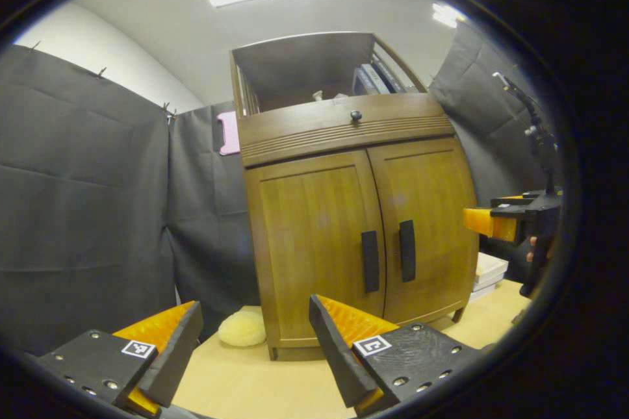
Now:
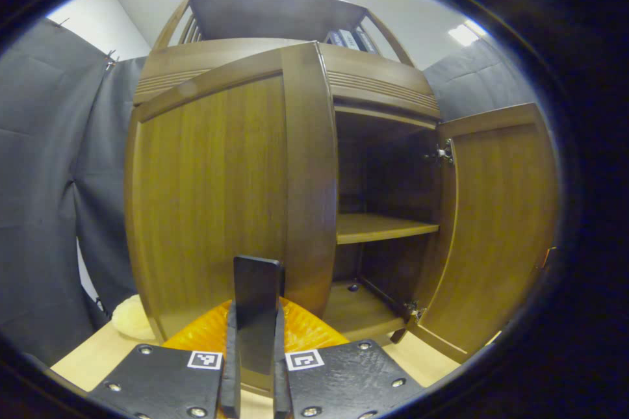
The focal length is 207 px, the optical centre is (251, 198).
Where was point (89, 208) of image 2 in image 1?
[184, 246]
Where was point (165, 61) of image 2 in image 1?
[254, 129]
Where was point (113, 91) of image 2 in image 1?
[183, 143]
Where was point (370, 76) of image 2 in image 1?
[397, 117]
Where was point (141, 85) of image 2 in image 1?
[244, 151]
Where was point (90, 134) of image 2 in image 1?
[174, 184]
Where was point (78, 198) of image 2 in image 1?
[172, 239]
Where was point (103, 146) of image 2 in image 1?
[190, 193]
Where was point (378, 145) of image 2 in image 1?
hidden
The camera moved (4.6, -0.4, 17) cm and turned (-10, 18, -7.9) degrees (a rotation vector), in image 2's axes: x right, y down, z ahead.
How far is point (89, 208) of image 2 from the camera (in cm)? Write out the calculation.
Match in image 1: (184, 246)
Lens distortion: too large to triangulate
Estimated depth: about 74.7 cm
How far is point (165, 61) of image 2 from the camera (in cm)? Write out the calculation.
Match in image 1: (254, 129)
Lens distortion: too large to triangulate
Estimated depth: about 27.8 cm
